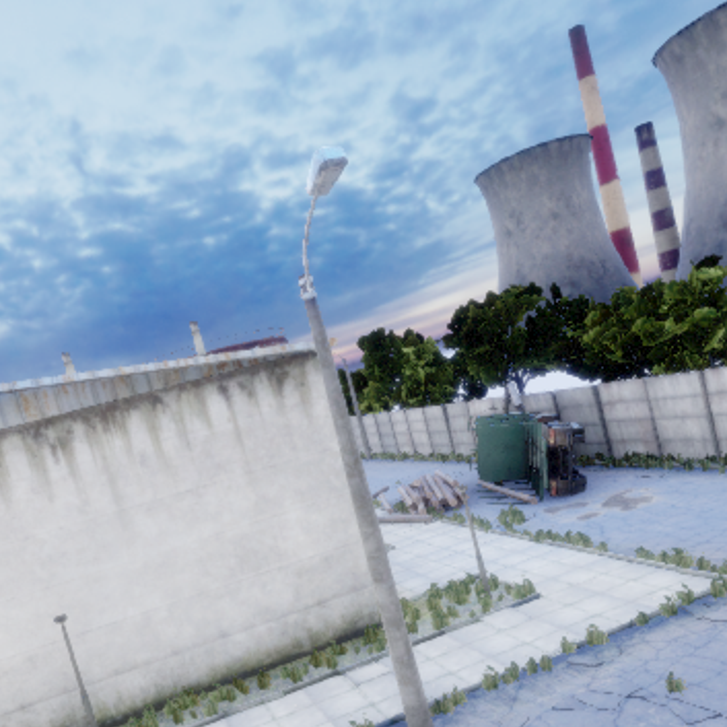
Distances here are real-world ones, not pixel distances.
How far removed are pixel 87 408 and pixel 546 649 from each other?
1221 cm

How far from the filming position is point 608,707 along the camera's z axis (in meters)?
11.9

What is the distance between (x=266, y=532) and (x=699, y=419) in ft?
65.2

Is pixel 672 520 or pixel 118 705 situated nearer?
pixel 118 705

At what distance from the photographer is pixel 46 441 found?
49.6ft

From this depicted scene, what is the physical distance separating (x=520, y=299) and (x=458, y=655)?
30.9m

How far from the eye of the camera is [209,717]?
46.2 feet

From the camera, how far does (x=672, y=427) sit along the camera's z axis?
3006 cm

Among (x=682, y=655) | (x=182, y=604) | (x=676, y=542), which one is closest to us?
(x=682, y=655)

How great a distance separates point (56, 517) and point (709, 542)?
1768 centimetres

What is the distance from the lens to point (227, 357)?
1658 centimetres

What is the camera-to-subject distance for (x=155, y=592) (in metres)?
15.6

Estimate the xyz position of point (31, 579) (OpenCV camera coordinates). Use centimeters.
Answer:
(-812, 528, 1452)

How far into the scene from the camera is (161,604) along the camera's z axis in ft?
51.3

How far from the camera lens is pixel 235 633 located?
1628 centimetres

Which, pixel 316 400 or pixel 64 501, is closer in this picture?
pixel 64 501

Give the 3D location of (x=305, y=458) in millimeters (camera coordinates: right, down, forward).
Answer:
(-1638, 2651, 17652)

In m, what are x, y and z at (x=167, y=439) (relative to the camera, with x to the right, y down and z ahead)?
(-5.07, 2.00, 16.28)

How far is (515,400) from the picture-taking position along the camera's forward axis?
37.6m

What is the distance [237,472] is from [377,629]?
19.6 ft

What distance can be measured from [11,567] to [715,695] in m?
14.9

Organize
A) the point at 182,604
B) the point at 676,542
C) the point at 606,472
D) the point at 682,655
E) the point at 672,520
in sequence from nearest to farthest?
the point at 682,655
the point at 182,604
the point at 676,542
the point at 672,520
the point at 606,472

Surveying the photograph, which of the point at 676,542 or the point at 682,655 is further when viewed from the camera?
the point at 676,542
